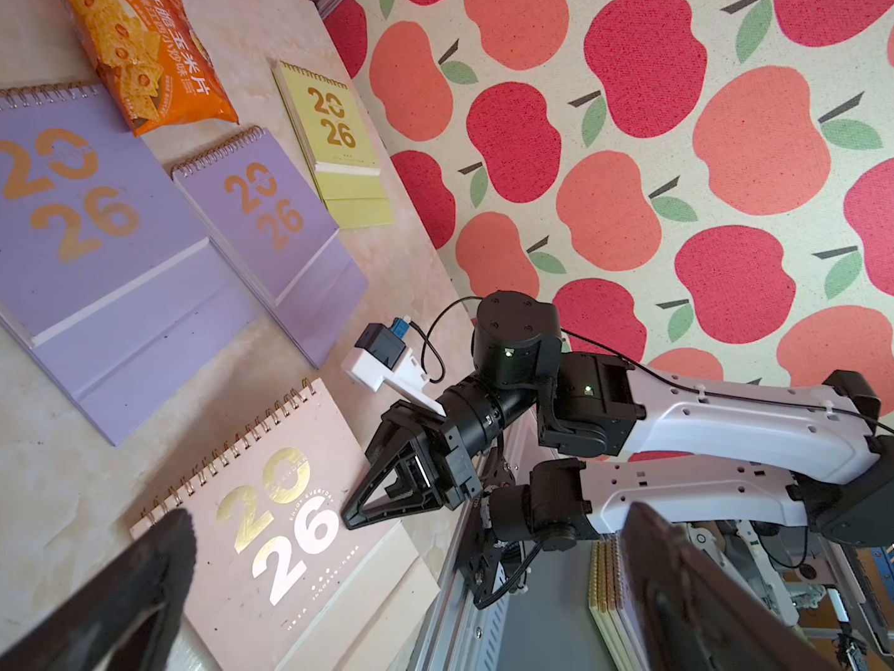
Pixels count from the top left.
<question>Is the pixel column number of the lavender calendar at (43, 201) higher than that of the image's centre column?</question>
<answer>no</answer>
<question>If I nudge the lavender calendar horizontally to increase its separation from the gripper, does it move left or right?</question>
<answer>left</answer>
